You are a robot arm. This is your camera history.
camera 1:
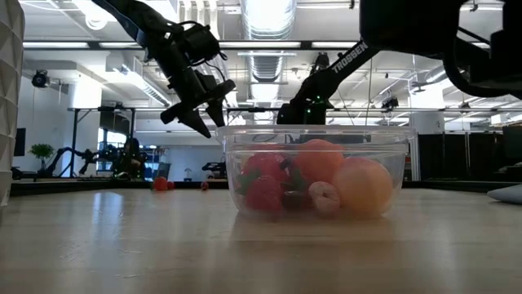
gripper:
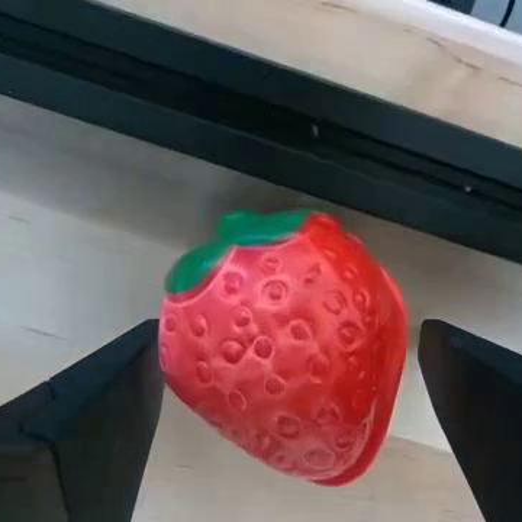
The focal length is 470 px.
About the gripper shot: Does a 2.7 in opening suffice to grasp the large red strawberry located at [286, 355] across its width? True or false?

true

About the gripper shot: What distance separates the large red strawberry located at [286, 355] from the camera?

~2.8 in

